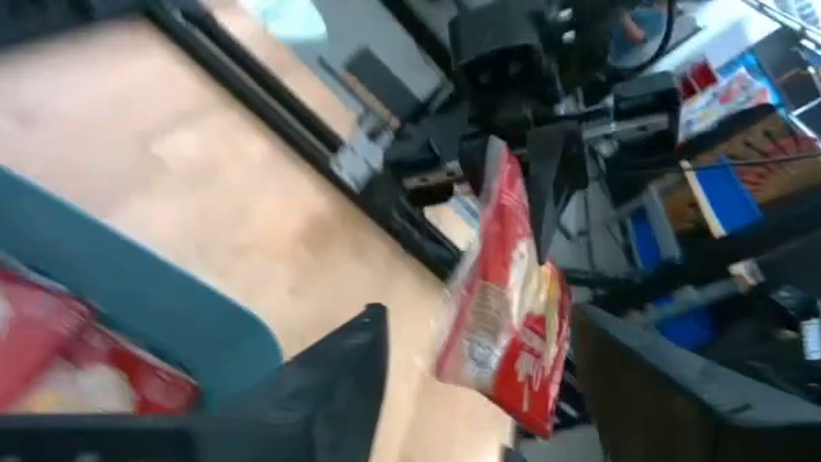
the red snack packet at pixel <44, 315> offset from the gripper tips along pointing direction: 158 millimetres
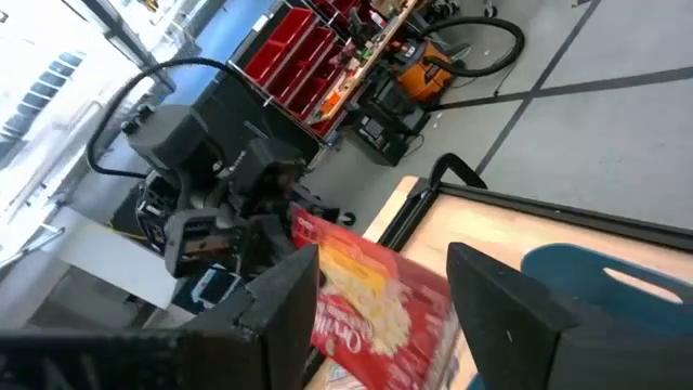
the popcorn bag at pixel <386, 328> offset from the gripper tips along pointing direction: 101 millimetres
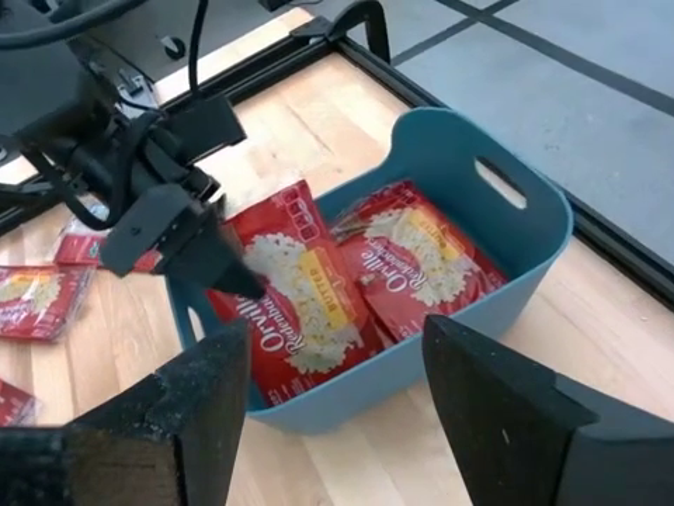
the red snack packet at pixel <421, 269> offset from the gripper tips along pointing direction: 249 millimetres
